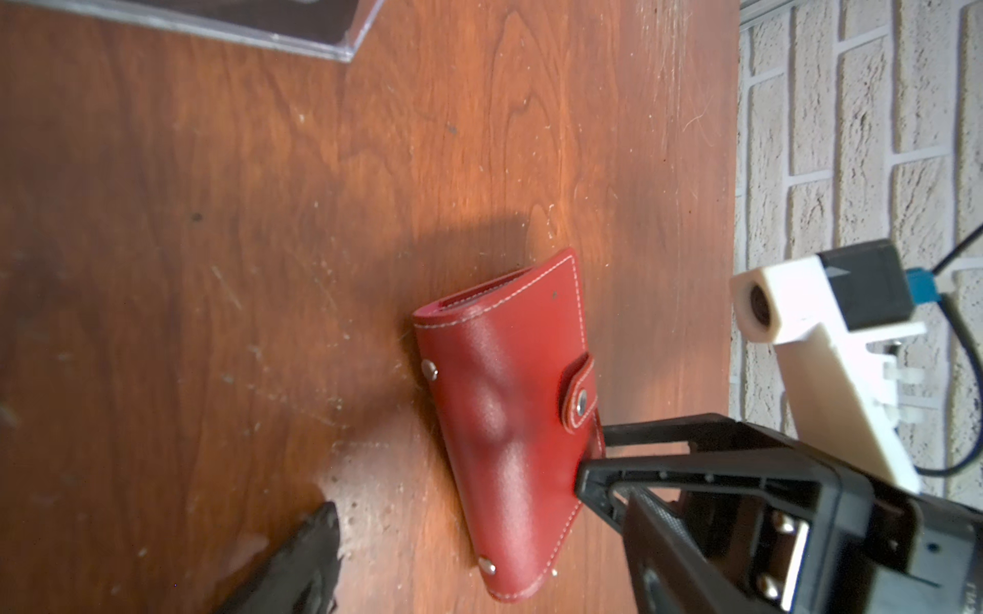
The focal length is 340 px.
Prompt: what depth is the card holder seen at (505, 425) at
A: 11.0cm
B: 24.6cm
C: 7.4cm
D: 16.5cm
Response: A

Prompt: on the wrist cam picture how far up or down is the card holder seen at (505, 425) from where the fingers aim
Response: 0.9cm up

